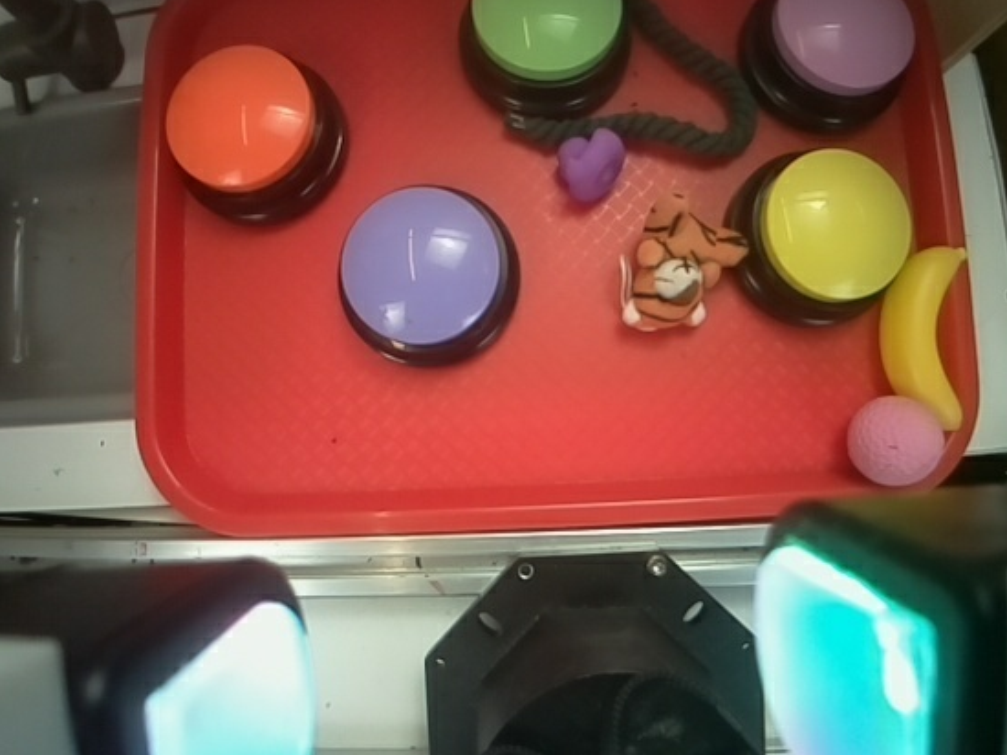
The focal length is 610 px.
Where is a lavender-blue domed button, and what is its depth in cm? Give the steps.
Position in the image: (425, 262)
Endpoints: (339, 276), (517, 276)
Size in the image = 517 - 339 = 178 px
Actual size ~ 8.1 cm
Depth = focal length * actual size / size in the image = 610 * 8.1 / 178 = 27.8 cm
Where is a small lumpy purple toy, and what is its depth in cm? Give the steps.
Position in the image: (588, 165)
Endpoints: (559, 179), (625, 157)
Size in the image = sqrt((625 - 559)**2 + (179 - 157)**2) = 70 px
Actual size ~ 3.2 cm
Depth = focal length * actual size / size in the image = 610 * 3.2 / 70 = 27.9 cm
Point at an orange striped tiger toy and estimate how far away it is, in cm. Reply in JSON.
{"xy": [674, 262], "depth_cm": 27.1}
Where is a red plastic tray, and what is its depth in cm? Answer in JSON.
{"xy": [297, 464], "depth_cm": 29.4}
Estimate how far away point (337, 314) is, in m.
0.299
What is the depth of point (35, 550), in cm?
29.2
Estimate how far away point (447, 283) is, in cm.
26.9
